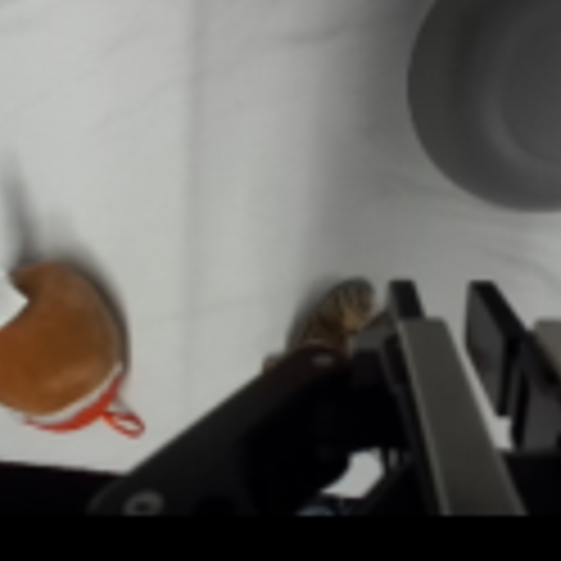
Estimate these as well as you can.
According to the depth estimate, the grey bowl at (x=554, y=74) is 28.0 centimetres from the camera.
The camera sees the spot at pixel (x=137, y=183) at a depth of 39.7 centimetres.
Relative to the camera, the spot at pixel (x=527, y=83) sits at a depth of 28.4 centimetres.
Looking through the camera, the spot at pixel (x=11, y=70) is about 37.7 centimetres away.
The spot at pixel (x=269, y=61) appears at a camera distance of 35.2 centimetres.
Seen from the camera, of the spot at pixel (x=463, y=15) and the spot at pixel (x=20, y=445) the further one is the spot at pixel (x=20, y=445).
